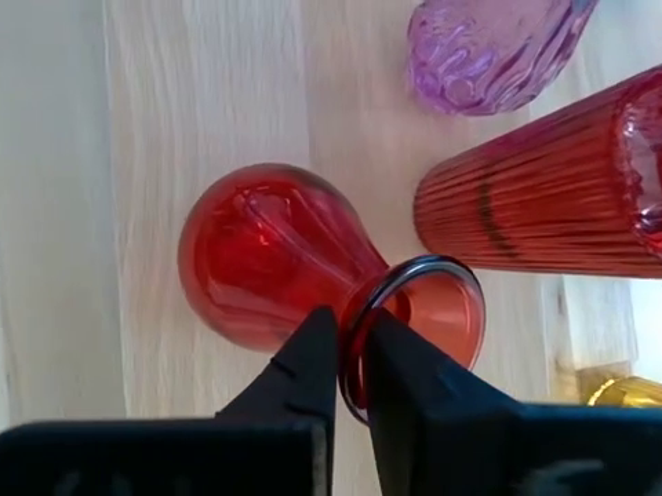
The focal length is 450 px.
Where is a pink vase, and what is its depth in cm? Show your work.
Position in the image: (491, 46)
Opposite edges: (410, 57), (567, 57)
Apparent span = 567 - 410 = 157 px
Real span: about 5.7 cm
Depth = focal length * real span / apparent span = 450 * 5.7 / 157 = 16.3 cm
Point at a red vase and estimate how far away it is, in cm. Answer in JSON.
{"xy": [595, 193], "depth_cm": 11.2}
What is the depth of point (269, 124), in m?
0.20
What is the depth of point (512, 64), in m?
0.15
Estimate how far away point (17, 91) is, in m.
0.23
